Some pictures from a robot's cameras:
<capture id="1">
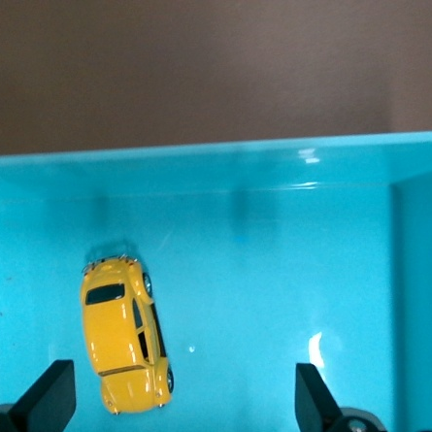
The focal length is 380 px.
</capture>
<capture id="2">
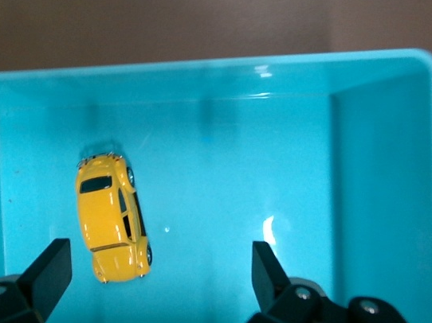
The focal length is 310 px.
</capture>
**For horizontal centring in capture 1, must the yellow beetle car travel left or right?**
Right

